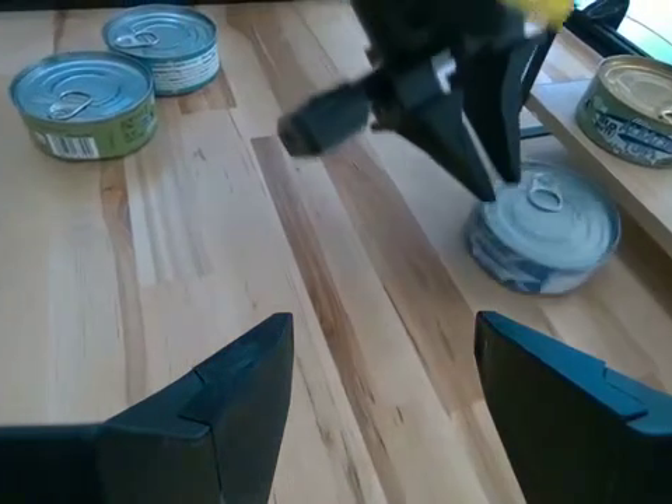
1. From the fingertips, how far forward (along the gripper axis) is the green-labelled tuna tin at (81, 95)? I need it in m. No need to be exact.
0.22 m.
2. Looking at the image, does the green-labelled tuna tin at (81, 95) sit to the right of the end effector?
No.
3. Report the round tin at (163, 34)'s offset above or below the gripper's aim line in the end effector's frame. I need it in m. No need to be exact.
Up: 0.09 m.
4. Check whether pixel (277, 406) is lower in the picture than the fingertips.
Yes.
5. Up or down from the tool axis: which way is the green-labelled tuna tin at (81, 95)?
Up.
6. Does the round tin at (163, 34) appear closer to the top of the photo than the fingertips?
Yes.
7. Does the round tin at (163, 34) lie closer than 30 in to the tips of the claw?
Yes.
